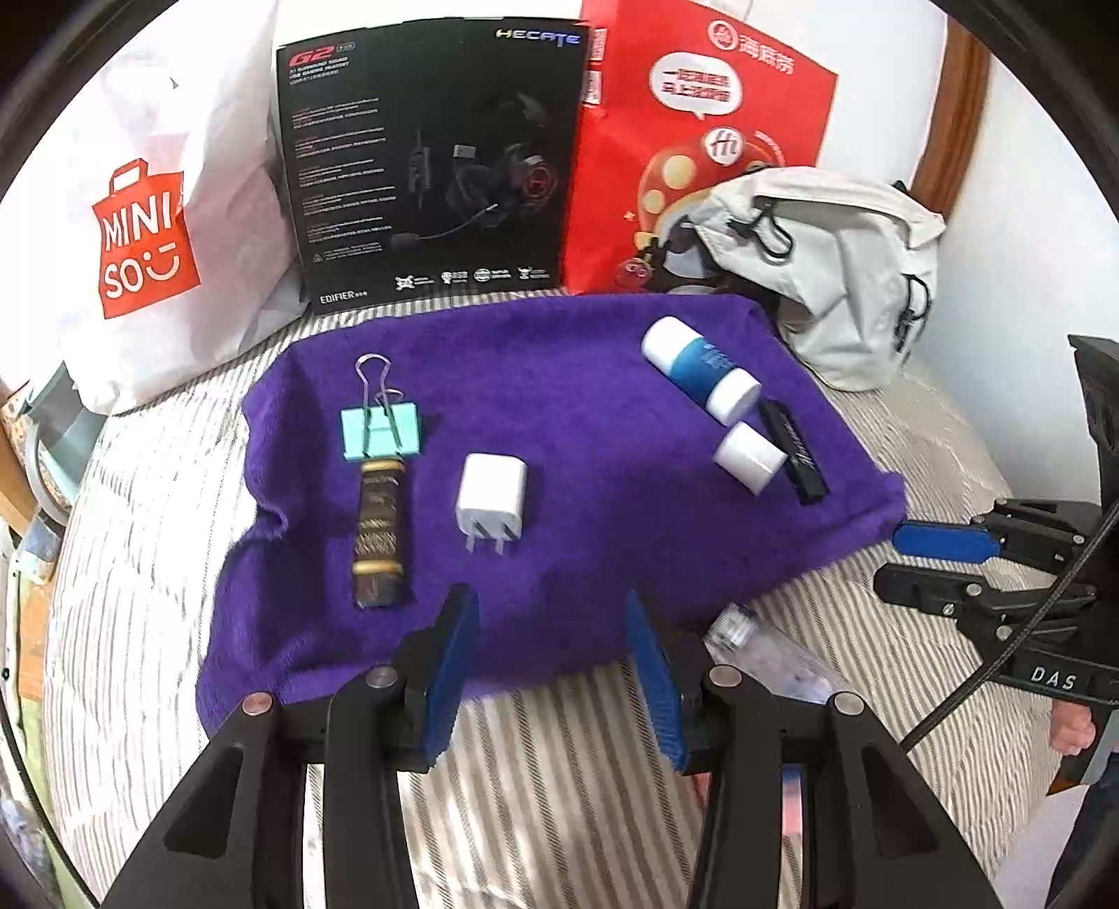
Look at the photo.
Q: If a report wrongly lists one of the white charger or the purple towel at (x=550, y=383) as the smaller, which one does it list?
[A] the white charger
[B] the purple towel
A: B
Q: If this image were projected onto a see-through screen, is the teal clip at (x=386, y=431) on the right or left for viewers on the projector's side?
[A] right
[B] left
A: B
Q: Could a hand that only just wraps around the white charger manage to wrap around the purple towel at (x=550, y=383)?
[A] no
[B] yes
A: A
